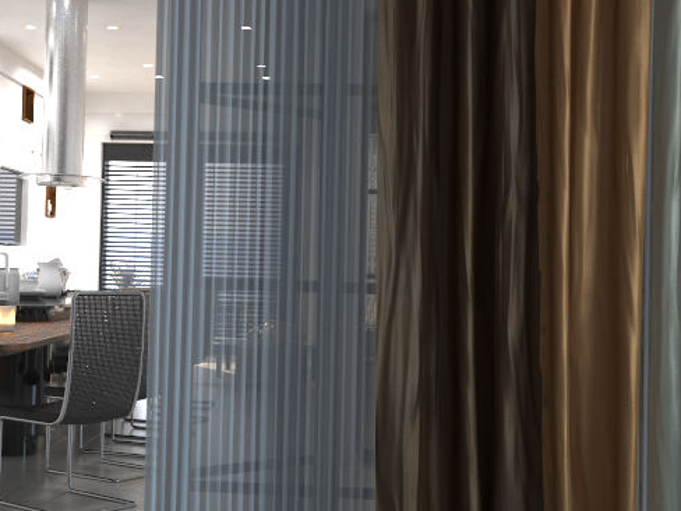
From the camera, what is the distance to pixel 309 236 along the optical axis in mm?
2968

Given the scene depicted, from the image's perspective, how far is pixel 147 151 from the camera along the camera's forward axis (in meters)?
15.9

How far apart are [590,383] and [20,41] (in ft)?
33.7

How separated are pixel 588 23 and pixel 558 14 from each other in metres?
0.08

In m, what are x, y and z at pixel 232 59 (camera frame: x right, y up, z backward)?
(-0.26, 0.47, -2.96)

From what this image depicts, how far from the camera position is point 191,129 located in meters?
2.98

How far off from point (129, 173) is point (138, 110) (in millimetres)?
918

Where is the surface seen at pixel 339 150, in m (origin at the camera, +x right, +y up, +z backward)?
(0.00, 0.25, -2.95)

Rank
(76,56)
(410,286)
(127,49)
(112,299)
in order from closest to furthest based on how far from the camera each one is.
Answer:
(410,286)
(112,299)
(76,56)
(127,49)

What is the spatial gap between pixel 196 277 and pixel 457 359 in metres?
0.65

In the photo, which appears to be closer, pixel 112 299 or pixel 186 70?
pixel 186 70

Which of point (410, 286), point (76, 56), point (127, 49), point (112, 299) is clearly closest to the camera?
point (410, 286)

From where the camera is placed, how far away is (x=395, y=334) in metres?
2.79

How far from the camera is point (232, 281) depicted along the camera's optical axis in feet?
9.74

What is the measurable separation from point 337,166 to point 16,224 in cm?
1121

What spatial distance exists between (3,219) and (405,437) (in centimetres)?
1095

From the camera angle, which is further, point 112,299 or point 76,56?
point 76,56

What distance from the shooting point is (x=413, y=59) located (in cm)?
283

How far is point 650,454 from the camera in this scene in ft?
9.58

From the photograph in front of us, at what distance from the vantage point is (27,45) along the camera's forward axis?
12.4m

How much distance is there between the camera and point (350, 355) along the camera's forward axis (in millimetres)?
2956

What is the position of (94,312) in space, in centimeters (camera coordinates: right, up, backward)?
(-112, -26, -557)
